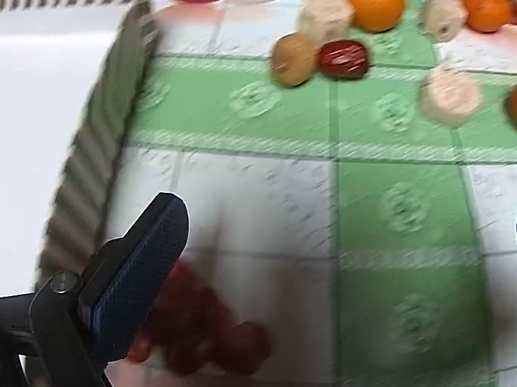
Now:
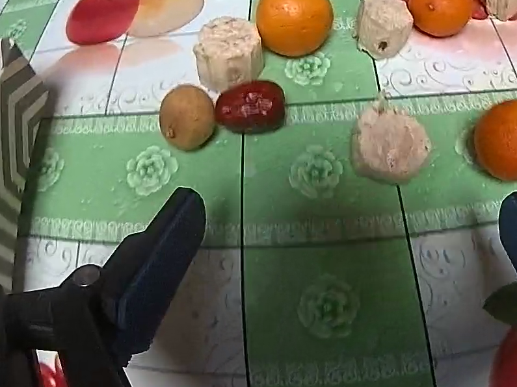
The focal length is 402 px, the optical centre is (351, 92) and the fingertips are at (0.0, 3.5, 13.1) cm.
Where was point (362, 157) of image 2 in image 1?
[431, 100]
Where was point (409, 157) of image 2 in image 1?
[466, 103]
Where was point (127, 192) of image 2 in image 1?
[232, 114]
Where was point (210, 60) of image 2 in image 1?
[312, 21]
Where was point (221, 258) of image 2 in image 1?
[316, 166]
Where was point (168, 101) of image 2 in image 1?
[281, 44]
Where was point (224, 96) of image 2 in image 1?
[325, 47]
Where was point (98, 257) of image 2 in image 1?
[201, 162]
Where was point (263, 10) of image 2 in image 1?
out of view
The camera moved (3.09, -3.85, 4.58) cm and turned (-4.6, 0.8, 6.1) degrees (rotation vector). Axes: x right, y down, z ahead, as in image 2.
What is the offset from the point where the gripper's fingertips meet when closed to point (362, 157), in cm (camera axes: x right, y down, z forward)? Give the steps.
Same point in image 1: (431, 100)
Lens distortion: small
With the camera's turn undone = (431, 100) rotated by (4.6, -0.8, -6.1) degrees = (424, 60)
Parallax in y = 60 − 157 = -97 px
Pixels from centre = 60 − 92 = -32 px
Depth = (focal length × move down − pixels from centre × move ahead) ÷ parallax = (402 × (-3.85) − (-32) × 4.58) ÷ (-97) = (-1547.7 − (-146.56)) ÷ (-97) = -1401.14 ÷ (-97) = 14.4 cm
Right of the camera = (x − centre x) × depth ÷ focal length = (362 − 351) × 14.4 ÷ 402 = 0.4 cm
Down from the camera = (y − centre y) × depth ÷ focal length = (157 − 92) × 14.4 ÷ 402 = 2.3 cm
From the fingertips = (right, down, depth) − fingertips = (0.4, 2.3, 14.4) − (0.0, 3.5, 13.1) = (0.4, -1.2, 1.3) cm
Between the fingers? no
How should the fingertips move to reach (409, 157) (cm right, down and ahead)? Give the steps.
Same point in image 1: (466, 103)
Lens distortion: small
With the camera's turn undone = (466, 103) rotated by (4.6, -0.8, -6.1) degrees = (459, 59)
Parallax in y = 59 − 157 = -98 px
Pixels from centre = 59 − 92 = -33 px
Depth = (focal length × move down − pixels from centre × move ahead) ÷ parallax = (402 × (-3.85) − (-33) × 4.58) ÷ (-98) = (-1547.7 − (-151.14)) ÷ (-98) = -1396.56 ÷ (-98) = 14.3 cm
Right of the camera = (x − centre x) × depth ÷ focal length = (409 − 351) × 14.3 ÷ 402 = 2.1 cm
Down from the camera = (y − centre y) × depth ÷ focal length = (157 − 92) × 14.3 ÷ 402 = 2.3 cm
From the fingertips = (right, down, depth) − fingertips = (2.1, 2.3, 14.3) − (0.0, 3.5, 13.1) = (2.1, -1.2, 1.2) cm
Between the fingers? maybe
